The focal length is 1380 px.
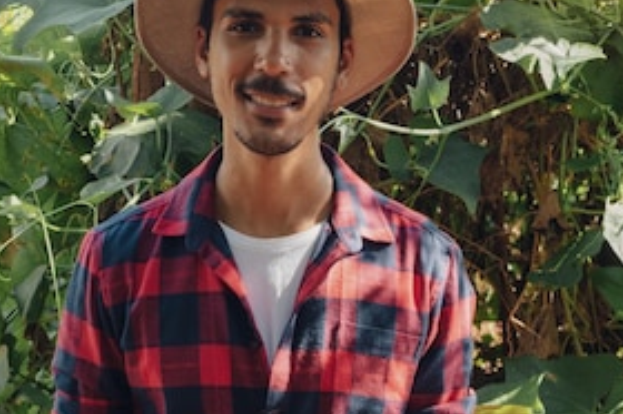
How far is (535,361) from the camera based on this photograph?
1.98 metres

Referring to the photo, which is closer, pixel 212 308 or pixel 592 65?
pixel 212 308

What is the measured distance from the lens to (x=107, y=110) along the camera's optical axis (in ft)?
7.56

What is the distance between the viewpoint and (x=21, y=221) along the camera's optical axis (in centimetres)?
227

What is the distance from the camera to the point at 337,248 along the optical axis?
1588mm

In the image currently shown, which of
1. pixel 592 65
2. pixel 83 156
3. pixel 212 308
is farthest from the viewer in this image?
pixel 83 156

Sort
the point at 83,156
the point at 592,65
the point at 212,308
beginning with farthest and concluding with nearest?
1. the point at 83,156
2. the point at 592,65
3. the point at 212,308

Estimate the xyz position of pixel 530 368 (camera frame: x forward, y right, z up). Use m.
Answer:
(1.99, 0.31, -0.23)

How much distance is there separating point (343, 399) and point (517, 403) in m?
0.36

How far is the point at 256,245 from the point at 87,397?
271 mm

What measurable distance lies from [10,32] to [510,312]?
127 cm

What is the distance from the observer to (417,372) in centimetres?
164

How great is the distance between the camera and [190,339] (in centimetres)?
156

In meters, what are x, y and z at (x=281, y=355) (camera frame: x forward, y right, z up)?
(1.54, -0.03, -0.17)

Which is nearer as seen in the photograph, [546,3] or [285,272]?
[285,272]

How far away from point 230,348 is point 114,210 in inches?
27.0

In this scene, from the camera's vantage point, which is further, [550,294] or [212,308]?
[550,294]

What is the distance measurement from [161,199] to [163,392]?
9.5 inches

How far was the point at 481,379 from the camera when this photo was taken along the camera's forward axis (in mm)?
3315

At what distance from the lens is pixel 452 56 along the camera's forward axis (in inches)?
81.9

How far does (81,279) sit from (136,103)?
0.46m

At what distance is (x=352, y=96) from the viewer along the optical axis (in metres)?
1.82

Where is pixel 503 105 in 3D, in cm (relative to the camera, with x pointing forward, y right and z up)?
(200, 28, 15)
